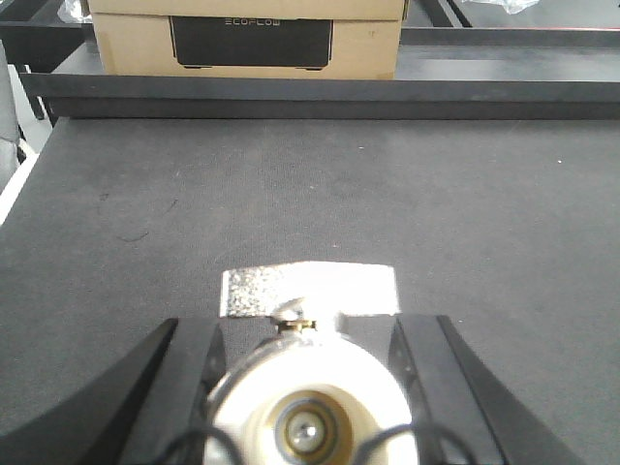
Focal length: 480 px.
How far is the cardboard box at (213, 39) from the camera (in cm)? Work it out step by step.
Physical size ≈ 47.4 cm
Endpoints: (97, 39), (398, 39)
Apparent size = 398 - 97 = 301 px
Depth = focal length * physical size / apparent size = 480 * 47.4 / 301 = 75.6 cm
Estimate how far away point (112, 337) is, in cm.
51.3
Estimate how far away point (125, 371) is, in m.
0.091
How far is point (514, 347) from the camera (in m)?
0.527
